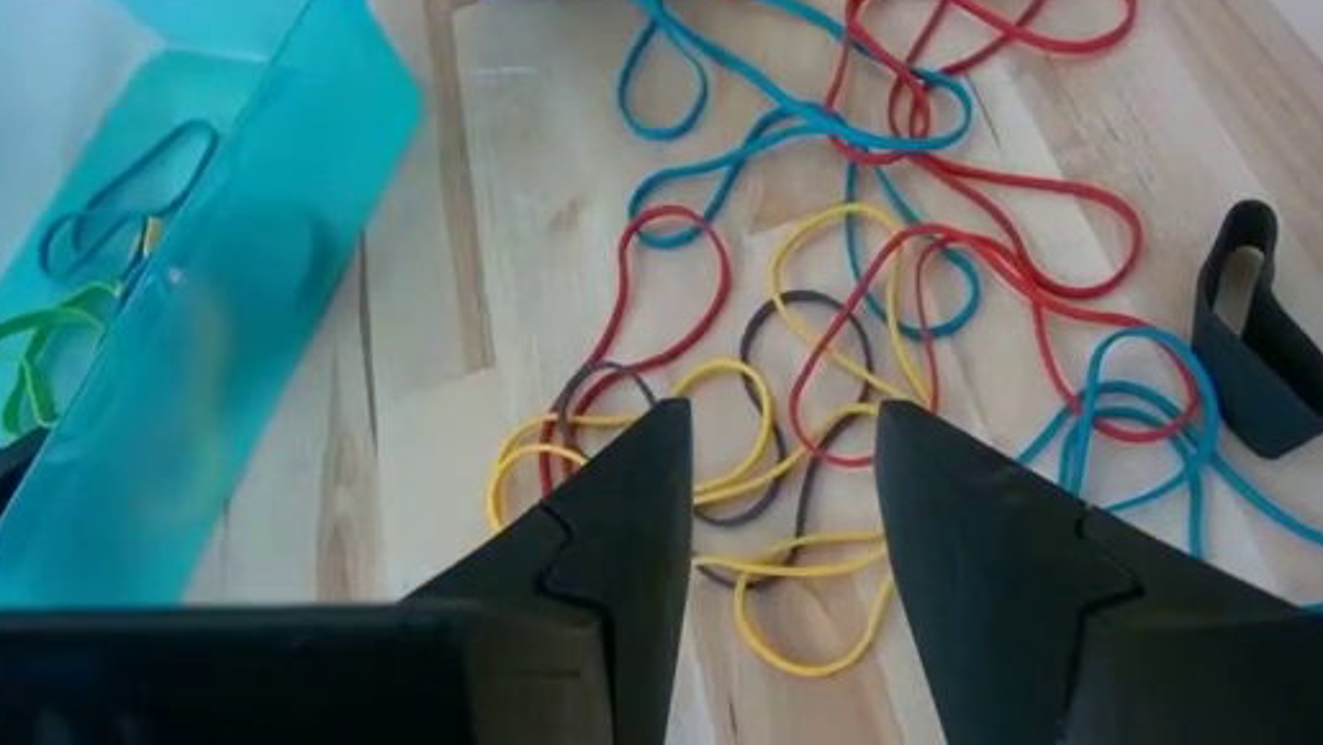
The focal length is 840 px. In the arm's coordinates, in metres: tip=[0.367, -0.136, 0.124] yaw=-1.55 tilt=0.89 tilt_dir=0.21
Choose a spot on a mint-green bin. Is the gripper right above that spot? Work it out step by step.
Mint-green bin: at (106, 34)
Spot straight below the gripper: (861, 585)
Offset right in the image: about -0.303 m
Offset up in the image: about 0.239 m
Image right, in the arm's axes = (cos(yaw), sin(yaw)) = (cos(-1.55), sin(-1.55)) = (0.021, -1.000)
Image up, in the arm's axes = (-sin(yaw), cos(yaw)) = (1.000, 0.021)
Move = offset right * image right + offset up * image up = -0.303 * (0.021, -1.000) + 0.239 * (1.000, 0.021) = (0.233, 0.308) m
New position = tip + move = (0.367, -0.136) + (0.233, 0.308) = (0.600, 0.172) m
Length of the move = sqrt(0.233^2 + 0.308^2) = 0.386 m
Lined up (within 0.02 m)? 0.386 >= 0.02, so no
